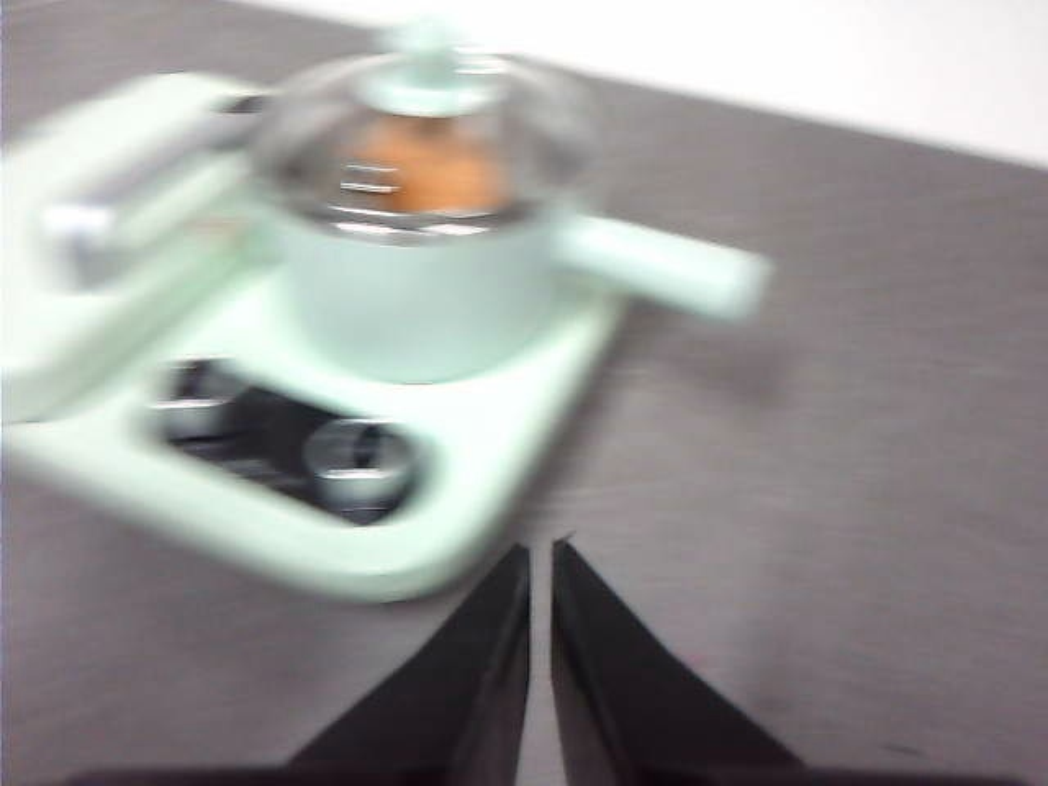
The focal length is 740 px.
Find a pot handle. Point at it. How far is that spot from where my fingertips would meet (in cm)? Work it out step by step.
Where the fingertips would meet: pixel (543, 567), depth ≈ 12.3 cm
Pot handle: pixel (711, 279), depth ≈ 30.9 cm
Ahead = object depth - fingertip depth = 30.9 - 12.3 = 18.6 cm
Right of the fingertips ≈ 7.2 cm
Down from the fingertips ≈ -7.6 cm
Straight-line distance = sqrt(ahead^2 + right^2 + down^2) = sqrt(18.6^2 + 7.2^2 + (-7.6)^2) = 21.3 cm
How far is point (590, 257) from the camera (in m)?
0.332
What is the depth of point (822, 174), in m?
0.594
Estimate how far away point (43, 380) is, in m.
0.308
